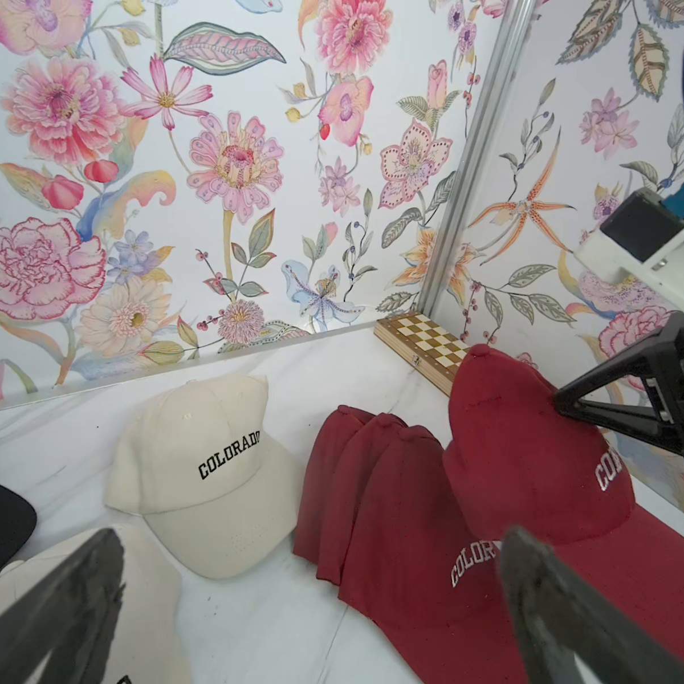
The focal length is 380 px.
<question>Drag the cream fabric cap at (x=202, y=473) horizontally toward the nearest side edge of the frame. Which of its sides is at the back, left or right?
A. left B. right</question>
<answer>B.</answer>
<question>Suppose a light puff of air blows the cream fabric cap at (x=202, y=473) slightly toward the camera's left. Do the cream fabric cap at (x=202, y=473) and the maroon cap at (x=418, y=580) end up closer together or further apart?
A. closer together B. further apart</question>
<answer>B.</answer>
